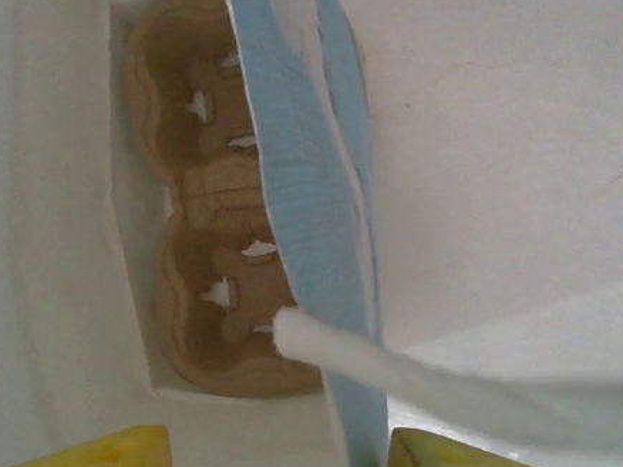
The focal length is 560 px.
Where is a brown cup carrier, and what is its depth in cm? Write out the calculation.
Pixel: (221, 285)
Endpoints: (152, 9), (249, 396)
Apparent size = √((249 − 152)² + (396 − 9)²) = 399 px
Real size ≈ 21.9 cm
Distance from the camera = focal length × real size / apparent size = 560 × 21.9 / 399 = 30.7 cm
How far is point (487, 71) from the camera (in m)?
0.302
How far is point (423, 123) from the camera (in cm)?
31.3
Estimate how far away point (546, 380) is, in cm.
30.7
